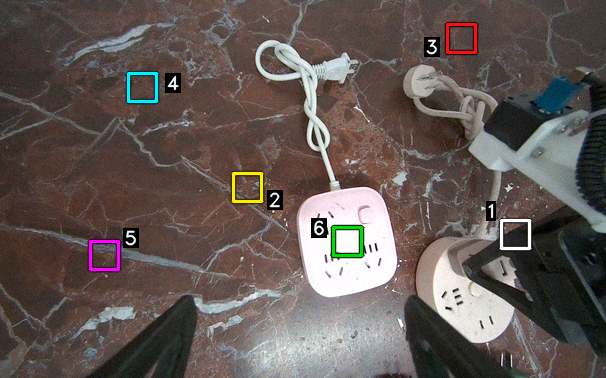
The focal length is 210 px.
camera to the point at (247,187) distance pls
0.244 m
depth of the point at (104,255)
0.216 m
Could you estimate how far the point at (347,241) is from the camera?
0.219 m
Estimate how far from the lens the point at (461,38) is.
0.311 m
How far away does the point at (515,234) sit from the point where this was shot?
0.144 m
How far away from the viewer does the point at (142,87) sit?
0.244 m
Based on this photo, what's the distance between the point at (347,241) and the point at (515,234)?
0.126 m
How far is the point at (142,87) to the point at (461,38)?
0.433 m
